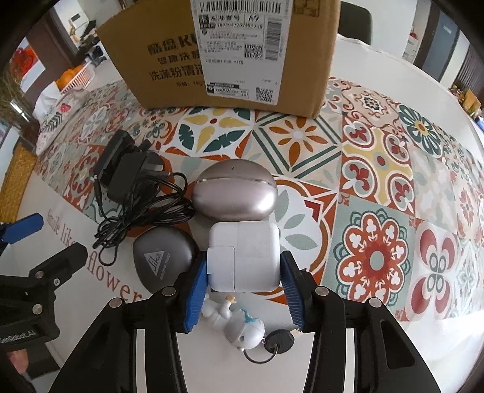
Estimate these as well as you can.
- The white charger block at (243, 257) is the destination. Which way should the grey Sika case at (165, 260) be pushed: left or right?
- right
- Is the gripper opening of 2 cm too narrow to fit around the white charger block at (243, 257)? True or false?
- true
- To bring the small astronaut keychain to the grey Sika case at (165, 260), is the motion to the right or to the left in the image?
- left
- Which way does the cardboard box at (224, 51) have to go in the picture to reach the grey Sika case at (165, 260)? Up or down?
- down
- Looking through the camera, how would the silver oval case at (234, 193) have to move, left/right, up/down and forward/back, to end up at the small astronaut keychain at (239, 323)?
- 0.3 cm to the right; 8.1 cm down; 2.5 cm back
